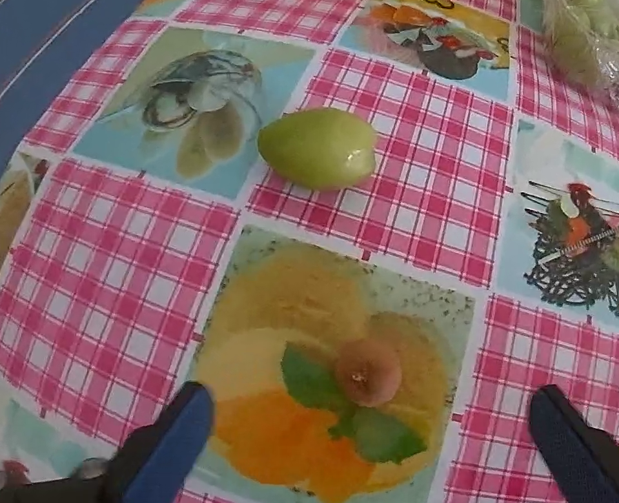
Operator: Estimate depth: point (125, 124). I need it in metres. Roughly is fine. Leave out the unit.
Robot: 0.21
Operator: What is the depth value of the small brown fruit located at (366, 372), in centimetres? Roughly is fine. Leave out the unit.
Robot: 14
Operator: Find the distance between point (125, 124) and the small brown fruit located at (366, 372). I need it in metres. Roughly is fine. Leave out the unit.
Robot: 0.19
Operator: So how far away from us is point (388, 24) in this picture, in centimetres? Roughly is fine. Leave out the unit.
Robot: 24
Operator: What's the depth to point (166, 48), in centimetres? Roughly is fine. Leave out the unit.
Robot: 23
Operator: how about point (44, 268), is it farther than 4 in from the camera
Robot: yes
